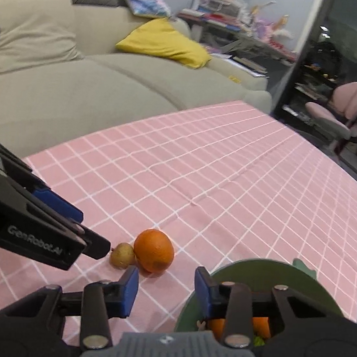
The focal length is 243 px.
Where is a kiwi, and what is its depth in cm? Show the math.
Position in the image: (122, 254)
Edges: (109, 258), (134, 254)
Apparent size = sqrt((134 - 109)**2 + (258 - 254)**2) = 25 px
True size ~ 2.8 cm
Distance = focal length * true size / apparent size = 243 * 2.8 / 25 = 27.2 cm
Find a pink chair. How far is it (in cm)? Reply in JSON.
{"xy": [339, 110], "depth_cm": 167.0}
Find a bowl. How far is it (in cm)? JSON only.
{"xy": [249, 271], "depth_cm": 21.2}
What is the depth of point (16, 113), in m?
0.420
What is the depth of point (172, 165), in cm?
42.1
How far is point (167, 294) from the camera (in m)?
0.255
